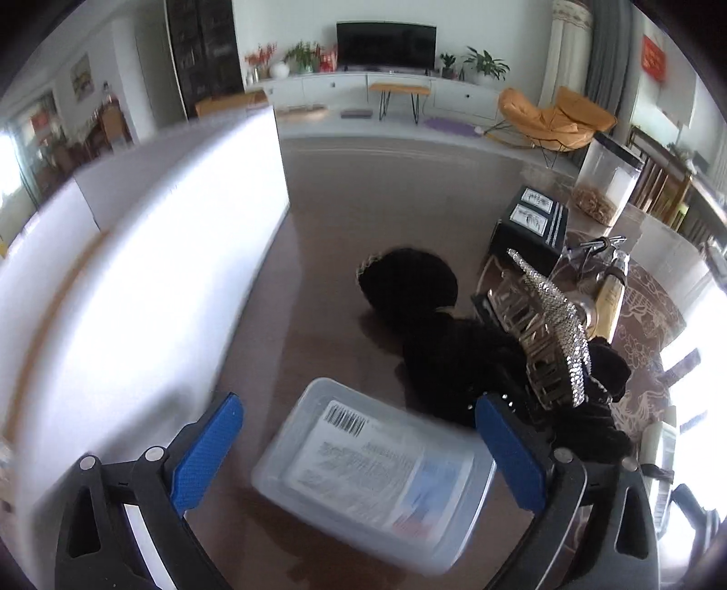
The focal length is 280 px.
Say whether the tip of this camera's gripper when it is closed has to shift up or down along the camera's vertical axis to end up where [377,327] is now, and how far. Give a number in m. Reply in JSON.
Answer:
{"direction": "up", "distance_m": 0.027}

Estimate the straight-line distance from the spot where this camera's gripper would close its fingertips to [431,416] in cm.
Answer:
4.2

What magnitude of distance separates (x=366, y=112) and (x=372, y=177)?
2.44m

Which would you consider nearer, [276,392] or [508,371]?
[508,371]

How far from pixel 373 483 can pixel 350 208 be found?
0.701ft

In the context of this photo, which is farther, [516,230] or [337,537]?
[516,230]

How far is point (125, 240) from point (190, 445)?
0.233 ft

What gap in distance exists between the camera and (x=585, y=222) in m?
0.24

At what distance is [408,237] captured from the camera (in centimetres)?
21.0

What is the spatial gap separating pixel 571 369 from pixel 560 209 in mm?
168

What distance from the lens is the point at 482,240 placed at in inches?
8.24

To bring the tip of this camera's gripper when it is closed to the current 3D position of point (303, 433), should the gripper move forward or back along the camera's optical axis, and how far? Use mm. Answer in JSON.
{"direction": "back", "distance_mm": 33}

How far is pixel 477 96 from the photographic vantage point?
5.727ft

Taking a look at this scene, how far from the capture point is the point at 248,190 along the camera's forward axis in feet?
0.51

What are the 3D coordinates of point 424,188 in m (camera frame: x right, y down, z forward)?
(0.068, -0.128, 0.256)

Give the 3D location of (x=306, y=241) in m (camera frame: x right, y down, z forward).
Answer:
(-0.039, -0.057, 0.209)

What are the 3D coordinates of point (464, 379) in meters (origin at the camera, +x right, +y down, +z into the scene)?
(0.049, 0.029, 0.118)

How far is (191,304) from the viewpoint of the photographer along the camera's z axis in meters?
0.12

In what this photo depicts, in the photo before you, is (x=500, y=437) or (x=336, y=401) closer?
(x=500, y=437)

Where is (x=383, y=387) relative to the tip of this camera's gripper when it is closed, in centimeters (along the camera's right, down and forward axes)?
(1.4, 0.3, 1.1)

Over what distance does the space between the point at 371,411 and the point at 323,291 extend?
3.82 inches

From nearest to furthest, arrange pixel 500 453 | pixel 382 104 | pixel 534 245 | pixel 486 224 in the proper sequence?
pixel 500 453 < pixel 534 245 < pixel 486 224 < pixel 382 104

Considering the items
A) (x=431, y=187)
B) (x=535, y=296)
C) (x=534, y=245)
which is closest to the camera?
(x=535, y=296)

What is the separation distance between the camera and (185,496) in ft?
0.18

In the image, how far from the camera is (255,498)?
0.11 m

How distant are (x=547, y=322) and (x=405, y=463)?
3.76 inches

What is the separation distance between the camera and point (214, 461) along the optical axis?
7.9cm
